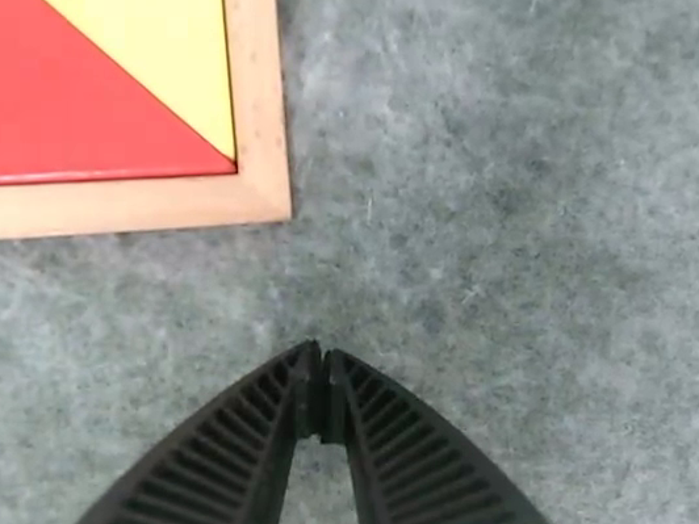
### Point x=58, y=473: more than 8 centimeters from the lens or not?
Yes

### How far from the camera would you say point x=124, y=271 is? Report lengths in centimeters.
12.5 centimeters

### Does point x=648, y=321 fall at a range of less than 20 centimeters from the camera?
Yes

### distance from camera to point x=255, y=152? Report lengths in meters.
0.120 meters

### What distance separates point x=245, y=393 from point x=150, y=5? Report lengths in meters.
0.075 meters

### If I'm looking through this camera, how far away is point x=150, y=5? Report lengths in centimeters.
11.5 centimeters

